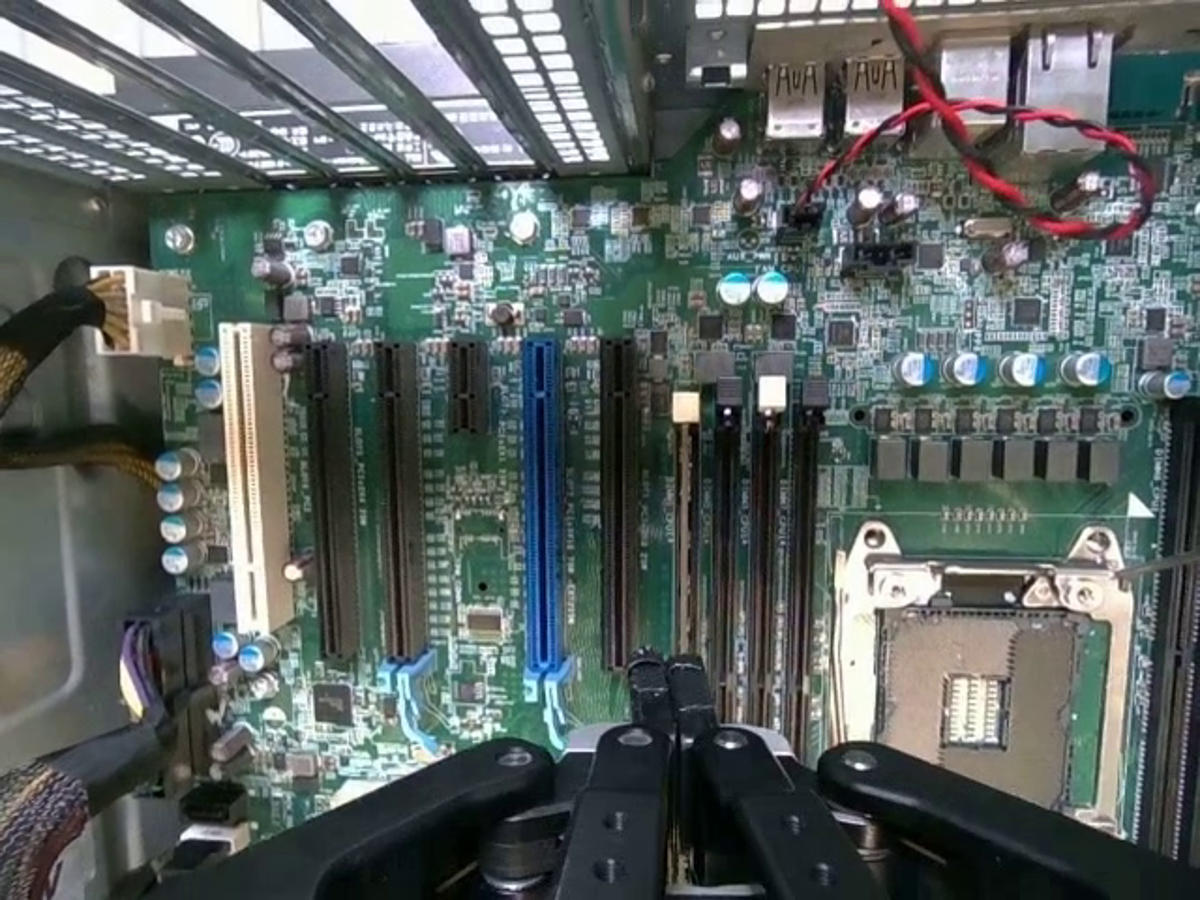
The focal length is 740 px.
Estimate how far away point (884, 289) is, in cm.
18.9
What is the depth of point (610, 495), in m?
0.20
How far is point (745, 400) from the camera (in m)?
0.20
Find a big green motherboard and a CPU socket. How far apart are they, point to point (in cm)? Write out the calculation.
Big green motherboard: at (469, 263), depth ≈ 20.0 cm
CPU socket: at (977, 687), depth ≈ 19.6 cm
Offset in the image plane ≈ 17.8 cm
Depth offset = 20.0 − 19.6 = 0.4 cm
Total distance = √(offset in the image plane² + depth offset²) = √(17.8² + 0.4²) = 17.8 cm
